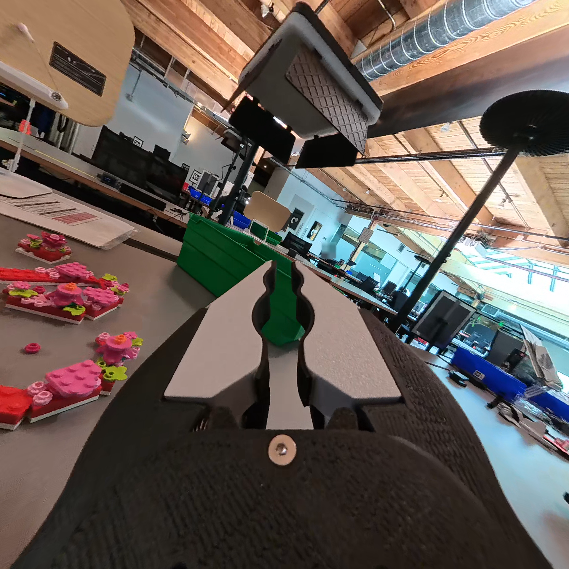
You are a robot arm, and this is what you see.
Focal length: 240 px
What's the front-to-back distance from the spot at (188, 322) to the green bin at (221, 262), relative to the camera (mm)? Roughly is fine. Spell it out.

three hundred fourteen millimetres

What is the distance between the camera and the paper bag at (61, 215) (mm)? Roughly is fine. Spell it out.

three hundred ninety-three millimetres

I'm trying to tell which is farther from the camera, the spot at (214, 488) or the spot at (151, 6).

the spot at (151, 6)

